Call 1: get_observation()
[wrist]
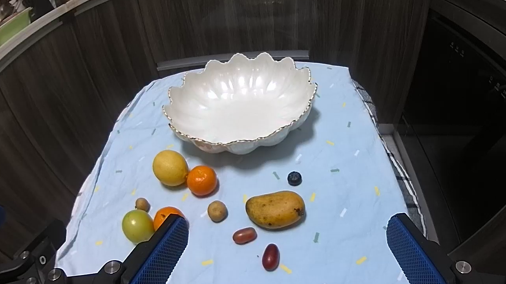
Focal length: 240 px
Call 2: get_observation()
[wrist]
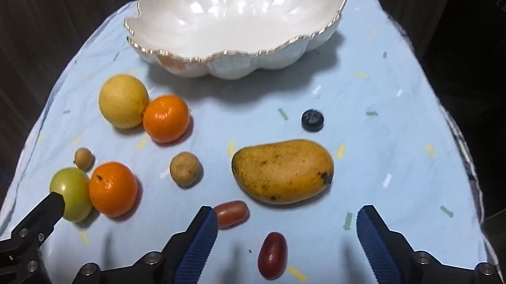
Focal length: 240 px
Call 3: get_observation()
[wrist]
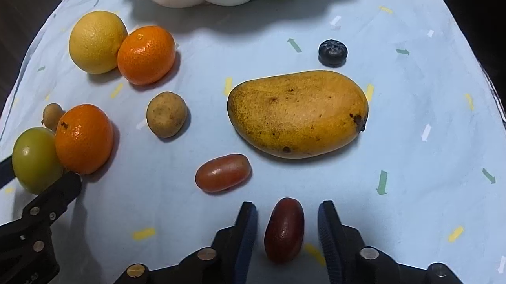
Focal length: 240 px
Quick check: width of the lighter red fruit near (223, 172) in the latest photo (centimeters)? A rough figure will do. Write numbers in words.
Two centimetres
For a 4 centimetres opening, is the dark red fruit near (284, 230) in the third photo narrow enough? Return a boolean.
True
